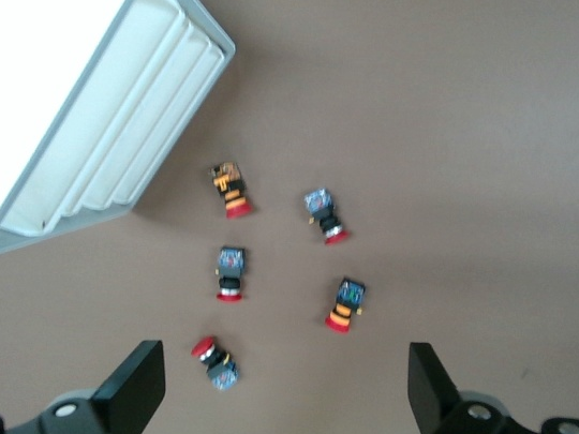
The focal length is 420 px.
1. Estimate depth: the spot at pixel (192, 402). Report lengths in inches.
Approximately 26.7 inches.
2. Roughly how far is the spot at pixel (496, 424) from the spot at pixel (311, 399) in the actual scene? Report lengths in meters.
Somewhere around 0.610 meters.
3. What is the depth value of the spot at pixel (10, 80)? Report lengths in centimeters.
32.5 centimeters, roughly.
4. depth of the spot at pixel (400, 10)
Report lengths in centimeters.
It's 56.1 centimeters away.
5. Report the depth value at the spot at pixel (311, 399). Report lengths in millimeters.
It's roughly 660 millimeters from the lens.
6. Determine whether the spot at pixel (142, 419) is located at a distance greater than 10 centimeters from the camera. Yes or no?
Yes
